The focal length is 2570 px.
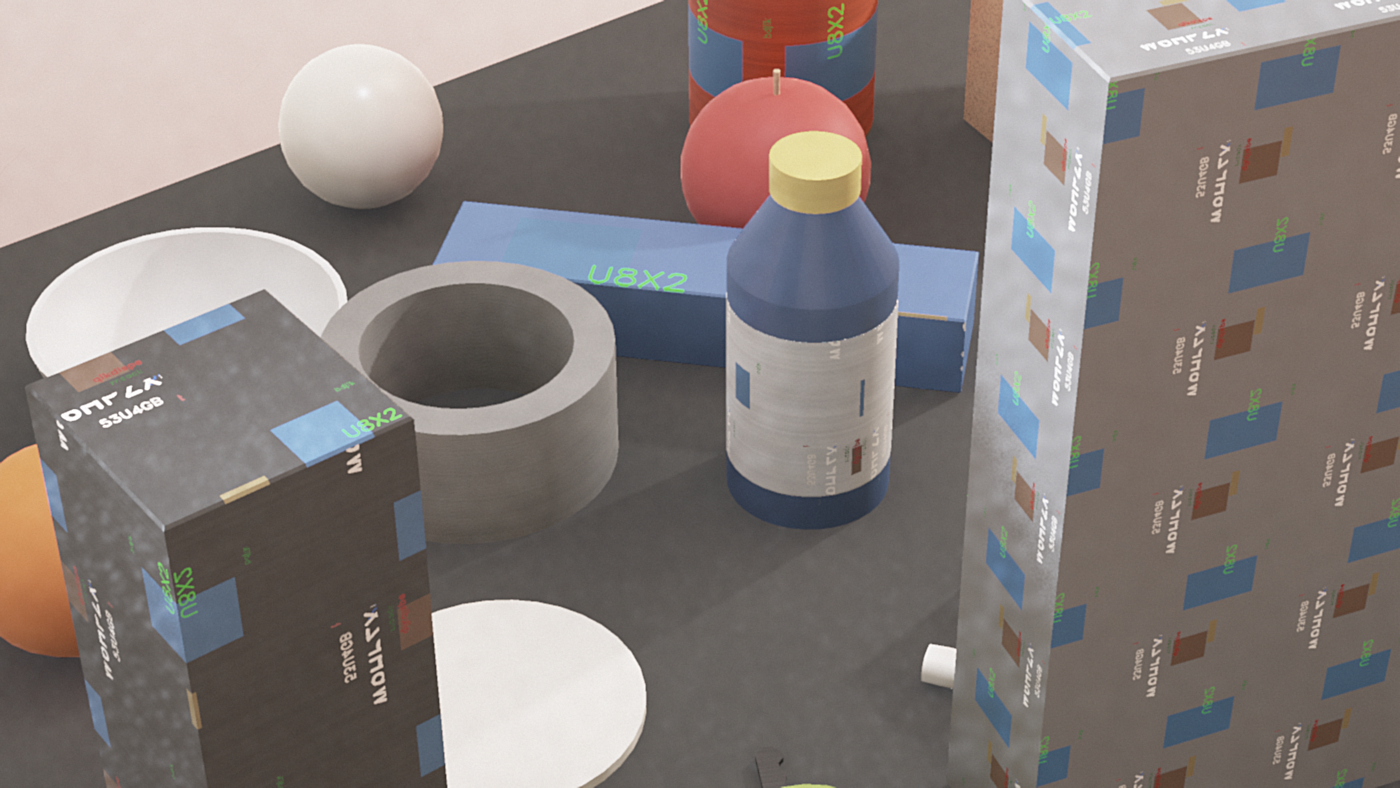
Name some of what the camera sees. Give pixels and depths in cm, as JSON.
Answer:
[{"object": "bottle", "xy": [811, 343], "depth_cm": 84.9}, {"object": "ball", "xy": [360, 126], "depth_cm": 101.9}]

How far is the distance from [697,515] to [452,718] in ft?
0.430

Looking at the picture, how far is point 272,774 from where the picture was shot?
25.69 inches

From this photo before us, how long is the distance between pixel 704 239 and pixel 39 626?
30.2cm

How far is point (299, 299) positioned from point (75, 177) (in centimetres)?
41.1

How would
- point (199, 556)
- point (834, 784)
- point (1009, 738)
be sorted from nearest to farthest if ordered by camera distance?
point (199, 556)
point (1009, 738)
point (834, 784)

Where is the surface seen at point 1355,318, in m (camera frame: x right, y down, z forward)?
(0.171, -0.020, 0.670)

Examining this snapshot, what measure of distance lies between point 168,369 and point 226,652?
73mm

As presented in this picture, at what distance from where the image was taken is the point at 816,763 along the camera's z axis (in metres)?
0.806

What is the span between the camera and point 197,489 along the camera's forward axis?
1.972 feet

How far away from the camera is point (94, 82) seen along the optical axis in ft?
4.347

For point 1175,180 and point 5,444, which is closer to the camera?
point 1175,180

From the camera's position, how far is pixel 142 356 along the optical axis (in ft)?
2.111

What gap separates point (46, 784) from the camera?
0.800 metres

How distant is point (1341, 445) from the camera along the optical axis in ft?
2.286

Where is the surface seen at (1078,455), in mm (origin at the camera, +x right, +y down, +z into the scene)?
(97, 16, 660)

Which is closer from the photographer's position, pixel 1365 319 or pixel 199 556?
pixel 199 556

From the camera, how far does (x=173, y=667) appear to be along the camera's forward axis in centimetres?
62.4
